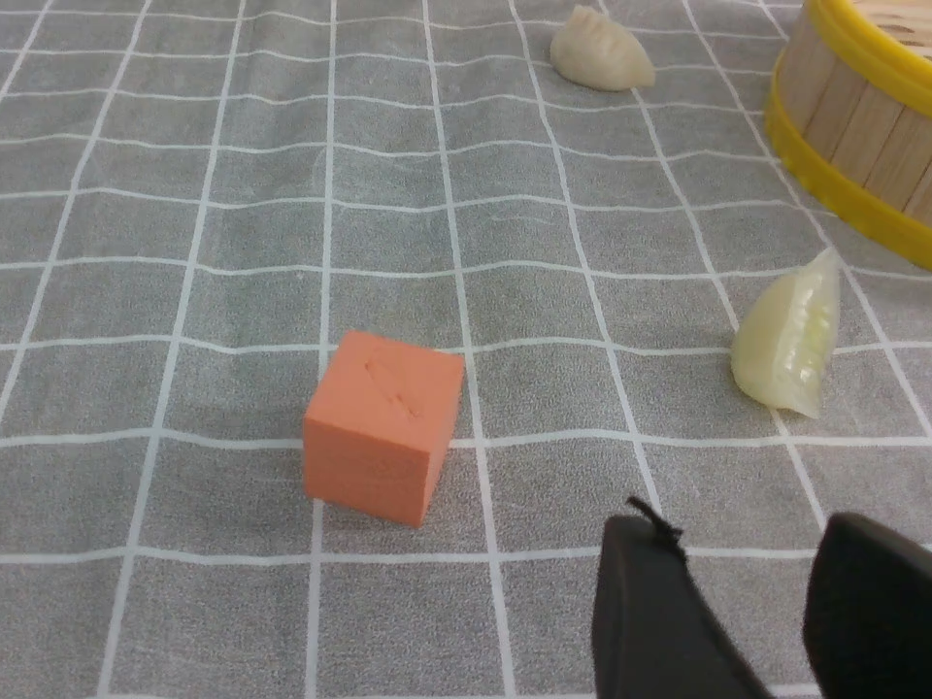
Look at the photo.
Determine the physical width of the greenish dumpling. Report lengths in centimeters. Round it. 3
